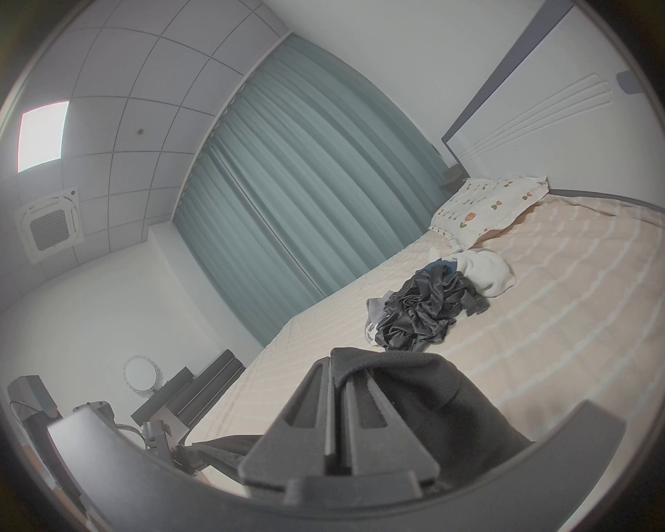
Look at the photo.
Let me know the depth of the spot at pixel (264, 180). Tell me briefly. 5.7 feet, roughly.
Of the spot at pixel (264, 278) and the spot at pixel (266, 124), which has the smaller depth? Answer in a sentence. The spot at pixel (266, 124) is closer.
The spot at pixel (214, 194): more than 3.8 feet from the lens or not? Yes
